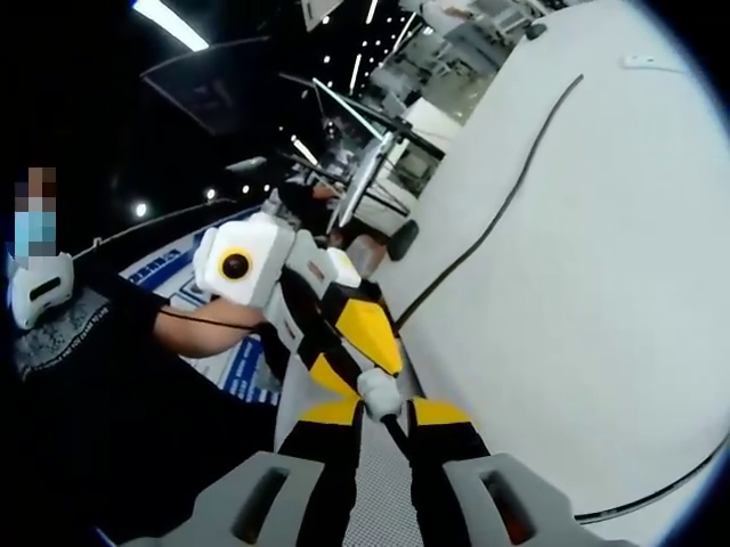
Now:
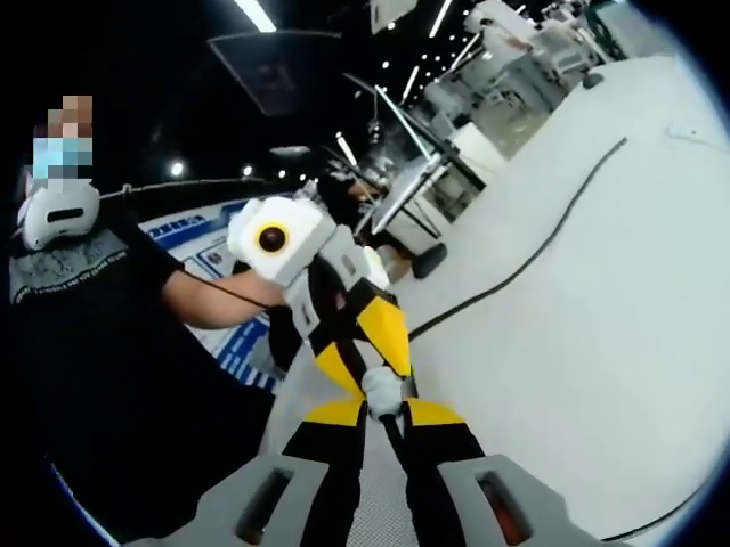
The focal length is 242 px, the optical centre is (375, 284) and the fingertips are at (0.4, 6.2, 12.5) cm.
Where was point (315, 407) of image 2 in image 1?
[309, 408]
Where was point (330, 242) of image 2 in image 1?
[292, 252]
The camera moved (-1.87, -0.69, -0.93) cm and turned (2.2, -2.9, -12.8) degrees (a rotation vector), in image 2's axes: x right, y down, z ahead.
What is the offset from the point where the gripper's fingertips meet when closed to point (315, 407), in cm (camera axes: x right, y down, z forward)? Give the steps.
In image 1: (309, 408)
Lens distortion: too large to triangulate
Depth ~ 27.9 cm
Right of the camera ~ -7.9 cm
Down from the camera ~ 16.1 cm
From the fingertips = (right, down, depth) - fingertips = (-7.9, 16.1, 27.9) - (0.4, 6.2, 12.5) = (-8.3, 9.9, 15.4) cm
Would closing now pinch that exact spot? no
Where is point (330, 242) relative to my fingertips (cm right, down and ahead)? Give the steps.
In image 1: (292, 252)
Lens distortion: too large to triangulate
Depth ~ 19.4 cm
Right of the camera = (x - centre x) * depth / focal length = (330 - 375) * 19.4 / 242 = -3.6 cm
Down from the camera = (y - centre y) * depth / focal length = (242 - 284) * 19.4 / 242 = -3.4 cm
From the fingertips = (right, down, depth) - fingertips = (-3.6, -3.4, 19.4) - (0.4, 6.2, 12.5) = (-4.0, -9.6, 6.9) cm
Would closing now pinch that exact spot? no
